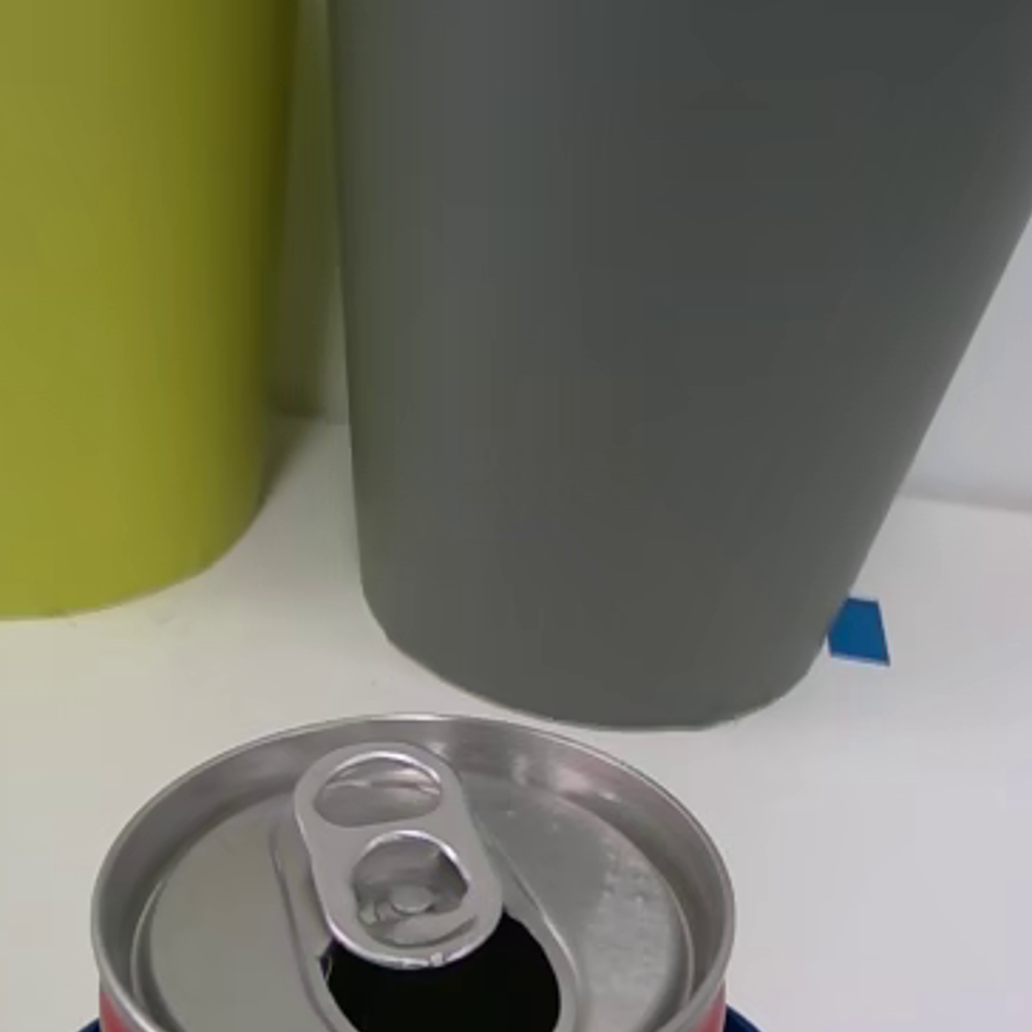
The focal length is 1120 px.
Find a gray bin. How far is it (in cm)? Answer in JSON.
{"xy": [687, 208], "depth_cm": 22.5}
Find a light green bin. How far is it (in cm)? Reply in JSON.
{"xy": [21, 151], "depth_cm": 26.2}
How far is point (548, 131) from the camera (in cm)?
22.2
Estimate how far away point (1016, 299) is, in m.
0.401
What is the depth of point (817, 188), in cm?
22.1
